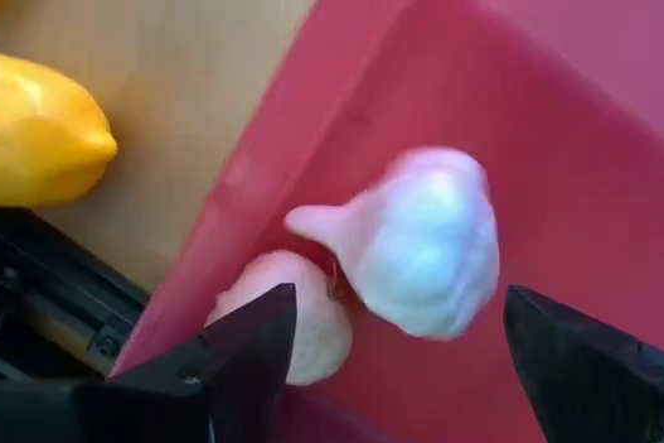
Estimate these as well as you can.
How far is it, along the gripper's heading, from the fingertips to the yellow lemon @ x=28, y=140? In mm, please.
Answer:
29 mm
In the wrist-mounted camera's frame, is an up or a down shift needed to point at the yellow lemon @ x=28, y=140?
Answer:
up
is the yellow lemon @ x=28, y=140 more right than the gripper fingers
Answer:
nope
